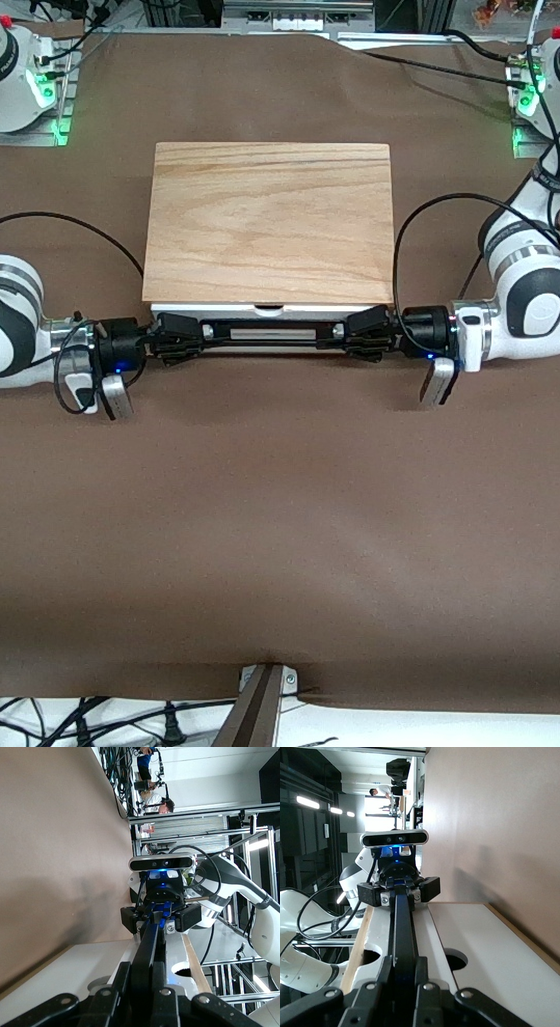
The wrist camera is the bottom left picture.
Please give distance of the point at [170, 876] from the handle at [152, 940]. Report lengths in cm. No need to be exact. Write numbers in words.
Twenty-one centimetres.
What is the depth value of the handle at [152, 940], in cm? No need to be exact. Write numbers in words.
Eighteen centimetres.
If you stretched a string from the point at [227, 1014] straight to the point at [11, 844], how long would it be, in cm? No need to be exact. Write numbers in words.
Twenty-nine centimetres.
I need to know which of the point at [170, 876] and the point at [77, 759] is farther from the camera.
The point at [77, 759].
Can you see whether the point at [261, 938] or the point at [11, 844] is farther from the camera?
The point at [261, 938].
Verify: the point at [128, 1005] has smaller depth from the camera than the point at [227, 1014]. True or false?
False.
